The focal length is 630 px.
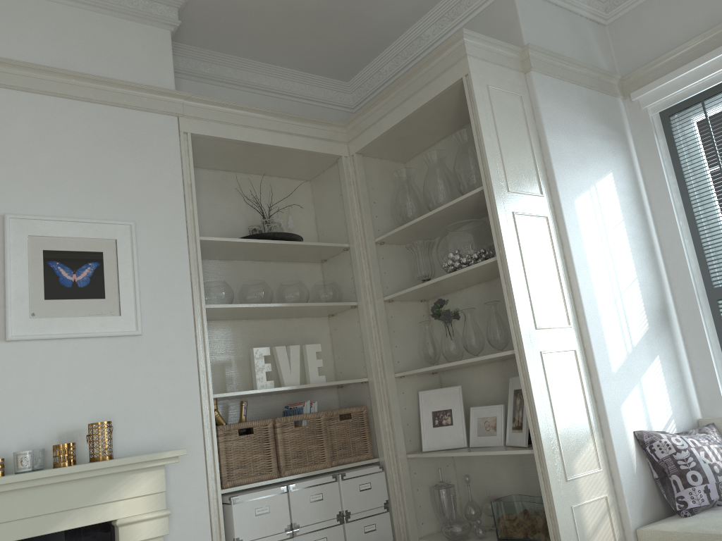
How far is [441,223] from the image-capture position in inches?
127

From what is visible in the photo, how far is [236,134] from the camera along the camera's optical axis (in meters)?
3.14

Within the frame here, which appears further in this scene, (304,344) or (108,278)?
(304,344)

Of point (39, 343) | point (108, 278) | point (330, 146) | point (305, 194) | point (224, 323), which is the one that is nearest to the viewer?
point (39, 343)

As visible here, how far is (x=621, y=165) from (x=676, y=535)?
180 cm

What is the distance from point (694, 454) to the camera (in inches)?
105

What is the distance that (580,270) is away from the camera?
282cm

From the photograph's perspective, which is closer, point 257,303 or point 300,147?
point 257,303

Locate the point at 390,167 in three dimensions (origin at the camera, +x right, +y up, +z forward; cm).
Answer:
(17, 60, 366)

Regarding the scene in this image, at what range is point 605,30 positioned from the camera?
3560mm

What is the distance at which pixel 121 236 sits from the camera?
2.66 metres

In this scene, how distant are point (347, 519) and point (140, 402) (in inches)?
43.6

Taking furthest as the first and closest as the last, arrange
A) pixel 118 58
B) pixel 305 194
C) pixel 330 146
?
1. pixel 305 194
2. pixel 330 146
3. pixel 118 58

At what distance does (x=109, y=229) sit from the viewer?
2.64 m

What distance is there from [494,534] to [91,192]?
2.40 metres

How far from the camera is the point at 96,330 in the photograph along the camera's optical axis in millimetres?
2503

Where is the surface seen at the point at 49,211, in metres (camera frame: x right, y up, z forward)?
(-1.26, 0.24, 2.53)

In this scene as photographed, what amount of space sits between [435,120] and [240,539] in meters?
2.19

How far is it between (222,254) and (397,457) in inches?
53.8

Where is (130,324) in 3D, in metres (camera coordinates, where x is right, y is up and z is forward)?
(-0.96, -0.22, 2.59)

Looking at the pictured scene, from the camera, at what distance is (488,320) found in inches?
116

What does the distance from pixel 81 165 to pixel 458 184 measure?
1.70 metres
